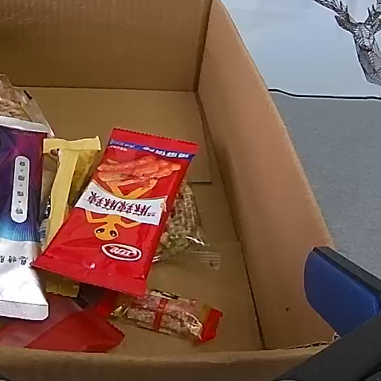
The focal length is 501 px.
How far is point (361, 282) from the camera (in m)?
0.099
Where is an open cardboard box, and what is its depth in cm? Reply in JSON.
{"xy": [234, 97], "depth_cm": 36.0}
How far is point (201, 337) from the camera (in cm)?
25.9
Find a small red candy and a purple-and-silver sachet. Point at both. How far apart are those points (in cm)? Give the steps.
Small red candy: pixel (167, 314), depth ≈ 26.9 cm
Purple-and-silver sachet: pixel (15, 217), depth ≈ 29.0 cm
Offset in the image plane ≈ 10.4 cm
Depth offset = 29.0 - 26.9 = 2.1 cm
Straight-line distance = sqrt(offset in the image plane^2 + depth offset^2) = sqrt(10.4^2 + 2.1^2) = 10.6 cm
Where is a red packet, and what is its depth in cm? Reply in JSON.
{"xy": [128, 207], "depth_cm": 30.5}
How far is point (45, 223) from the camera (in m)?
0.301
